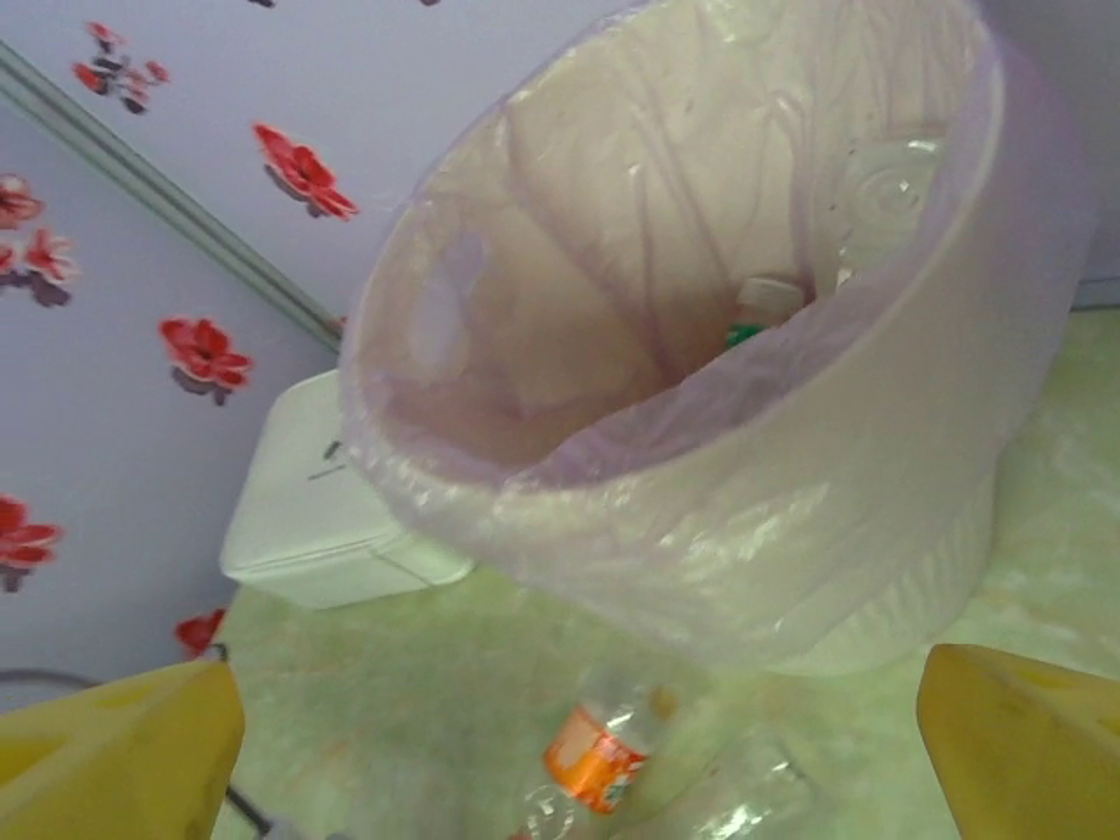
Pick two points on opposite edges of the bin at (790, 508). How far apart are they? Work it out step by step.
True span ≈ 28.2 cm
Opposite edges: (419, 186), (1035, 398)
Span in pixels = √((1035 − 419)² + (398 − 186)²) = 651 px
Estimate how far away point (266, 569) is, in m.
0.609
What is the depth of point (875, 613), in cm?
31.1
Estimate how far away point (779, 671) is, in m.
0.423
